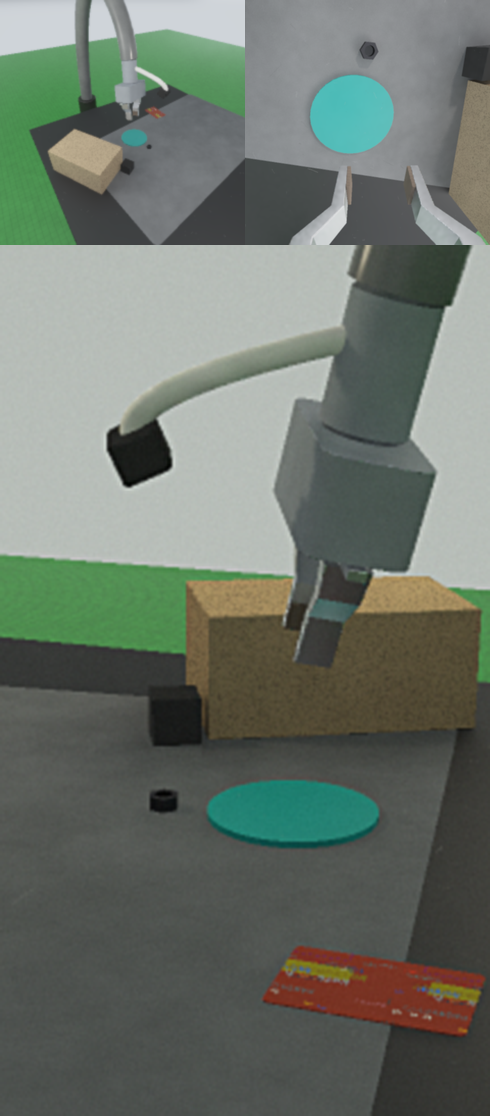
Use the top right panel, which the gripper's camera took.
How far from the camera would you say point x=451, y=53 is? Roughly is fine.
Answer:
21 cm or so.
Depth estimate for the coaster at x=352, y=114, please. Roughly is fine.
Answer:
Maybe 21 cm.
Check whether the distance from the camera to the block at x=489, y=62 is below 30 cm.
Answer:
Yep
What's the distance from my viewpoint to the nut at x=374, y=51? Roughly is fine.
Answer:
It's roughly 18 cm from the lens.
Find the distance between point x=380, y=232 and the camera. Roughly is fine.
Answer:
I'd estimate 31 cm.
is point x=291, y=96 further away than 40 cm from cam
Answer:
Nope
